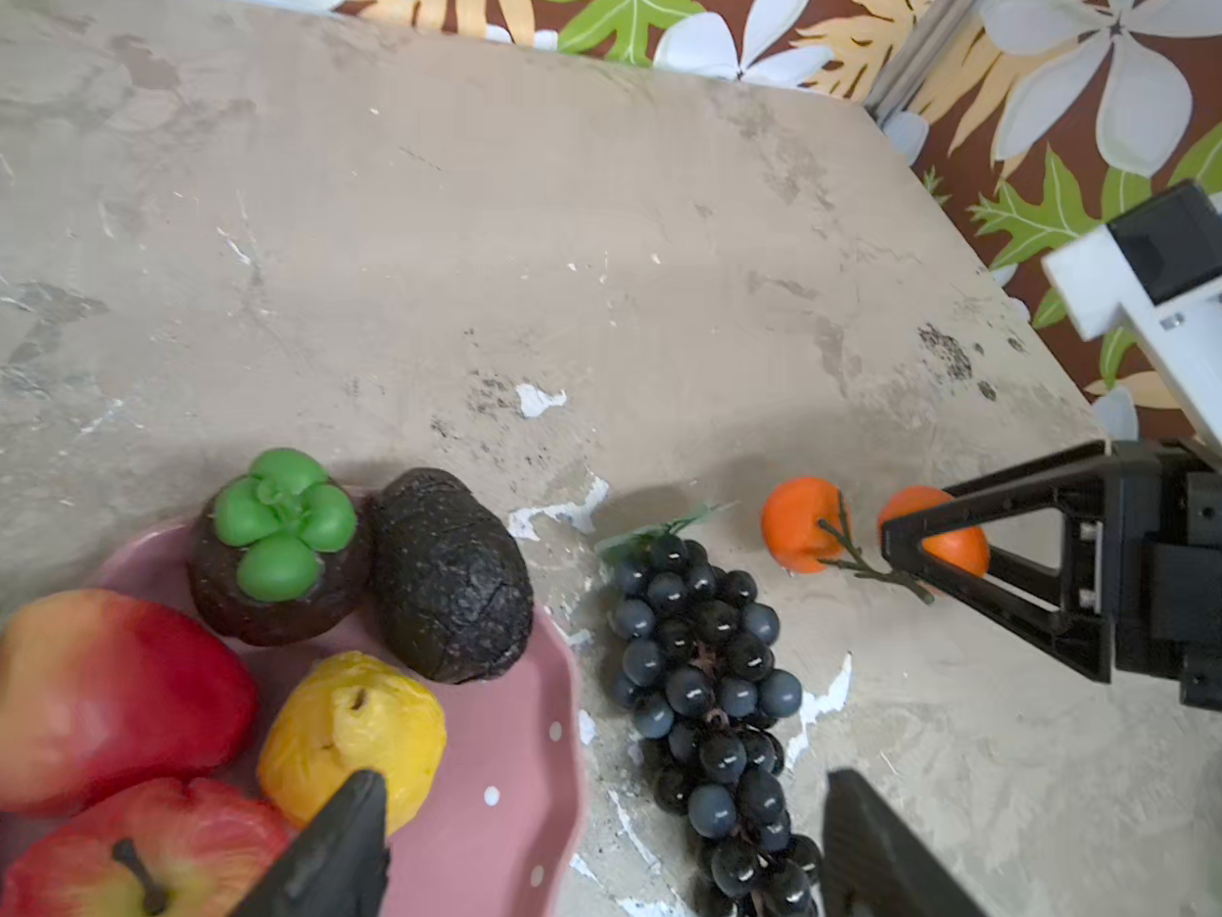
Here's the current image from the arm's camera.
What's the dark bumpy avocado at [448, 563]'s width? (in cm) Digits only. 5.3
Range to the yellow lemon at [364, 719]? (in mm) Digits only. 194
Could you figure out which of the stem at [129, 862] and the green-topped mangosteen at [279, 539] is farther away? green-topped mangosteen
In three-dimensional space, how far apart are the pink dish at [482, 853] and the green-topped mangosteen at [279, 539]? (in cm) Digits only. 13.1
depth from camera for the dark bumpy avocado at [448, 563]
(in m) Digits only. 0.232
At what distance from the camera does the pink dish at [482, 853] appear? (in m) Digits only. 0.243
